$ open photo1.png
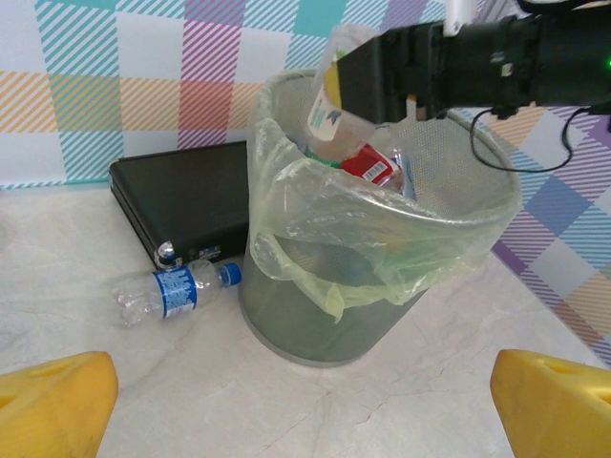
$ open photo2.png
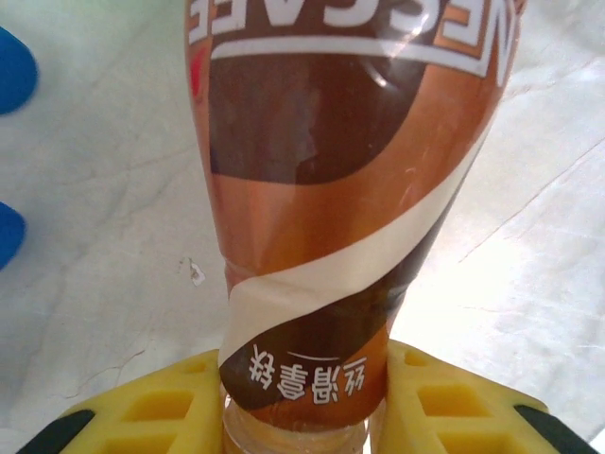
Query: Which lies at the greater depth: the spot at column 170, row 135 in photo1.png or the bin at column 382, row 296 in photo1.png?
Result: spot at column 170, row 135 in photo1.png
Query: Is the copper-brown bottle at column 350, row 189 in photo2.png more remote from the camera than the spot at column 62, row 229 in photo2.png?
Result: No.
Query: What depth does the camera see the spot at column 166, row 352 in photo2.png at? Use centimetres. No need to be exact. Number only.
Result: 15
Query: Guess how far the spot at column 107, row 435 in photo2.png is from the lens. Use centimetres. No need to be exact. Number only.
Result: 6
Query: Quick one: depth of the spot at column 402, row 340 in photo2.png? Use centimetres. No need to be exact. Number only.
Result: 16
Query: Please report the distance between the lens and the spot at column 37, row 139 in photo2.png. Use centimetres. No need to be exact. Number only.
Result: 15
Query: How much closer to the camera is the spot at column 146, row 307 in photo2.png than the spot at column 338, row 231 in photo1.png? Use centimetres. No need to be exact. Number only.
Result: 13
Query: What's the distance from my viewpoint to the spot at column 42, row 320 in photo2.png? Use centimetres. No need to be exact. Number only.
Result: 15
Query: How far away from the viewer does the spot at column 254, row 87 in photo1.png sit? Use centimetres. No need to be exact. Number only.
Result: 65
